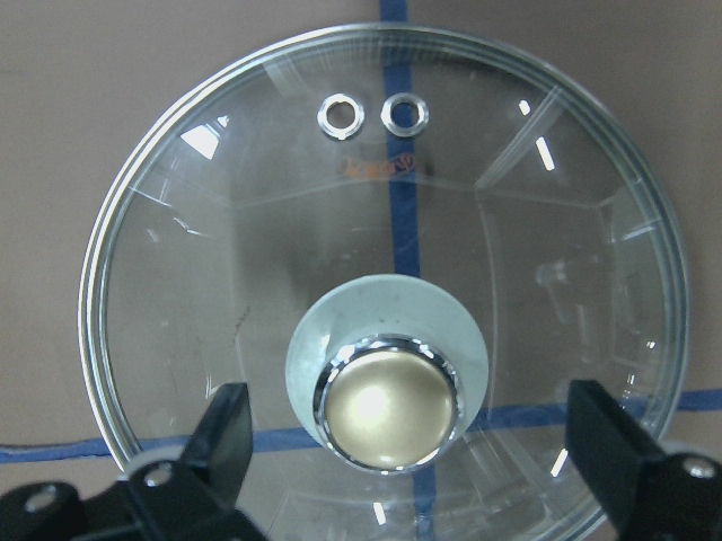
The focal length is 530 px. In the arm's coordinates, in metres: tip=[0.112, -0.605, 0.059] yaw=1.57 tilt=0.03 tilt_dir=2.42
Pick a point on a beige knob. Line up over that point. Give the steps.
Beige knob: pixel (389, 400)
Going straight down, the gripper lands at: (408, 396)
Error right in the picture ≈ -0.006 m
Error up in the picture ≈ 0.004 m
Picture right, in the arm's axes = (cos(yaw), sin(yaw)) = (cos(1.57), sin(1.57)) = (0.001, 1.000)
Picture up, in the arm's axes = (-sin(yaw), cos(yaw)) = (-1.000, 0.001)
Move = error right × picture right + error up × picture up = -0.006 × (0.001, 1.000) + 0.004 × (-1.000, 0.001) = (-0.004, -0.006) m
Goal = tip + move = (0.112, -0.605) + (-0.004, -0.006) = (0.108, -0.611) m
Length of the move = √((-0.004)² + (-0.006)²) = 0.007 m
Lined up before the move (within 0.02 m)? 0.007 < 0.02, so yes
